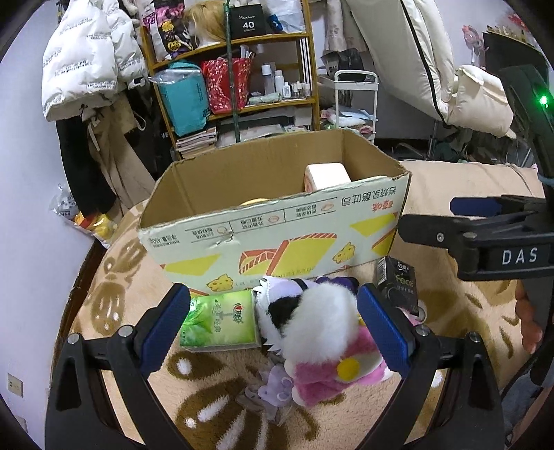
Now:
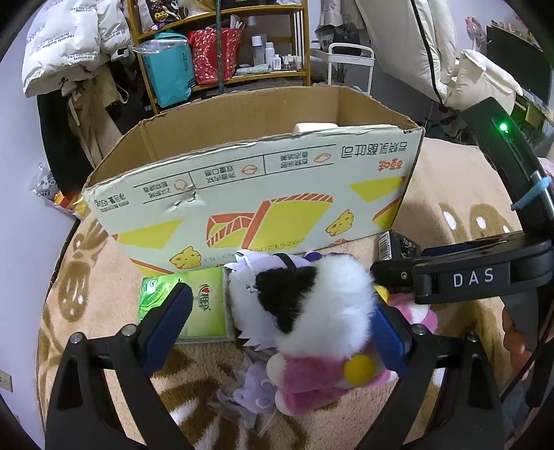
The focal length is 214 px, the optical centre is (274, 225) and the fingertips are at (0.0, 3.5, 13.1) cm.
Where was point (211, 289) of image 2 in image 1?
[243, 307]
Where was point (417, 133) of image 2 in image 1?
[405, 178]
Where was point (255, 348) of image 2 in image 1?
[276, 353]
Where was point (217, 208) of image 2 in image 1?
[249, 246]
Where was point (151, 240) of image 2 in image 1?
[193, 269]
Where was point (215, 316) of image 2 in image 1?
[247, 327]
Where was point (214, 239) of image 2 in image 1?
[245, 268]
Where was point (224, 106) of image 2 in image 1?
[246, 151]
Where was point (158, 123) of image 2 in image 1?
[188, 166]
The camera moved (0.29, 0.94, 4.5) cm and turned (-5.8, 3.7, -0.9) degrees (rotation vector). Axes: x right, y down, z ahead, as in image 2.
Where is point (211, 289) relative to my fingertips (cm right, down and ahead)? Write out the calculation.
Same point in image 1: (243, 307)
Lens distortion: small
With the camera's turn undone = (243, 307) rotated by (5.8, -3.7, 0.9) degrees = (229, 283)
Parallax in x = 229 - 211 = 18 px
Pixels from centre = 229 - 274 = -45 px
Depth = (focal length × move right - pixels from centre × move ahead) / parallax = (214 × 0.29 - (-45) × 4.5) / 18 = (62.06 - (-202.5)) / 18 = 264.56 / 18 = 14.7 cm
Right of the camera ≈ -4.6 cm
Down from the camera ≈ 4.6 cm
Offset = (right, down, depth) - fingertips = (-4.6, 4.6, 14.7) - (0.0, 3.5, 13.1) = (-4.6, 1.1, 1.6) cm
Between the fingers? maybe
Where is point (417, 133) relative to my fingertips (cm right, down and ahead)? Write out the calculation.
Same point in image 1: (405, 178)
Lens distortion: too large to triangulate
Depth ≈ 11.7 cm
Right of the camera ≈ 10.3 cm
Down from the camera ≈ -6.6 cm
Offset = (right, down, depth) - fingertips = (10.3, -6.6, 11.7) - (0.0, 3.5, 13.1) = (10.3, -10.1, -1.4) cm
Between the fingers? no
